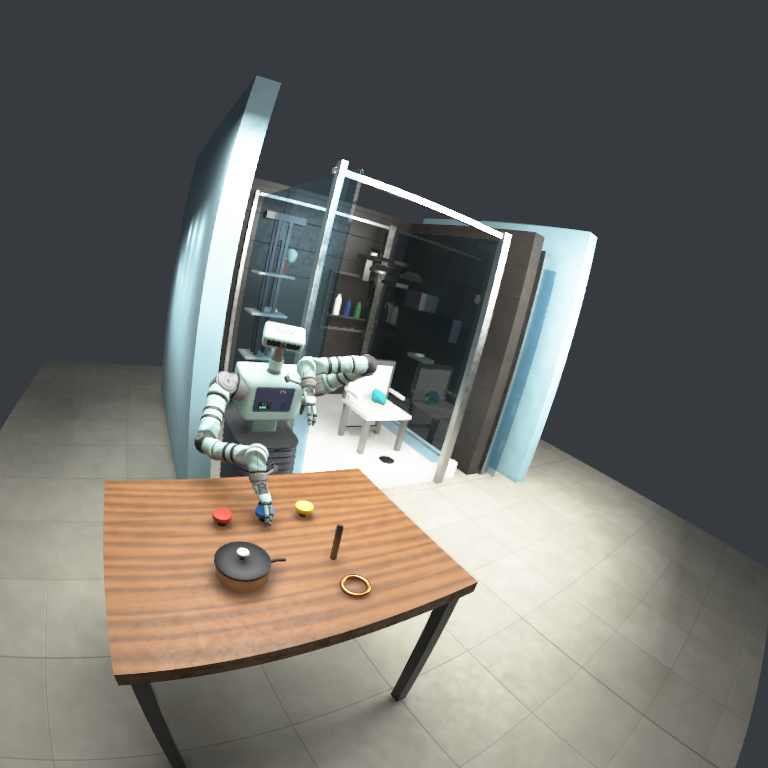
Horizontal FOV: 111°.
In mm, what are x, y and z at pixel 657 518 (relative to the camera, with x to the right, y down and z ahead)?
(3142, 1545, 3613)

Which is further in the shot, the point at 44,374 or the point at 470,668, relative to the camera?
the point at 44,374

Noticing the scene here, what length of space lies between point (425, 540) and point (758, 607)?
143.93 inches

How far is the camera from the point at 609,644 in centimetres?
180.9

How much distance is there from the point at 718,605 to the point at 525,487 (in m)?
2.346

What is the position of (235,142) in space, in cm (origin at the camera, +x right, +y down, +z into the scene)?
(-72.5, -117.9, 159.1)

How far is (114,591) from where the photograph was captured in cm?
75.6

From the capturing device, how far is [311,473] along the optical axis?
1.648 meters

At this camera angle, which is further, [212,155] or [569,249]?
[569,249]

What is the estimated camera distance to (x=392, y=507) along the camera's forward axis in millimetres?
1538

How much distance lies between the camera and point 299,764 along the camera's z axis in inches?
38.50

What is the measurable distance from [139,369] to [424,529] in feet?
13.219

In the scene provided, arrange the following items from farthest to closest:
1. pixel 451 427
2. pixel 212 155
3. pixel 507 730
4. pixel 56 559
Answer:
1. pixel 451 427
2. pixel 212 155
3. pixel 56 559
4. pixel 507 730

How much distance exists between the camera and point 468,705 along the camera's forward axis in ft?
4.551

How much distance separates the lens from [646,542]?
307.8cm

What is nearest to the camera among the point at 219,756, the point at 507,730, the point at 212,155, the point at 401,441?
the point at 219,756

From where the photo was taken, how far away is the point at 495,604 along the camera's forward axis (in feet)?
6.970

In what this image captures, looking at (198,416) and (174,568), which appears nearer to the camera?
(174,568)

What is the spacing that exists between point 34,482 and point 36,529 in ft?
1.723

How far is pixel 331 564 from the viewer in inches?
44.62

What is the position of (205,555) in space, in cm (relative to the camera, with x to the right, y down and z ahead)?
(-52.6, 50.6, 101.1)

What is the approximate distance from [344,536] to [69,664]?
140.3 cm

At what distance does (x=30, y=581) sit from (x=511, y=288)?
4181mm
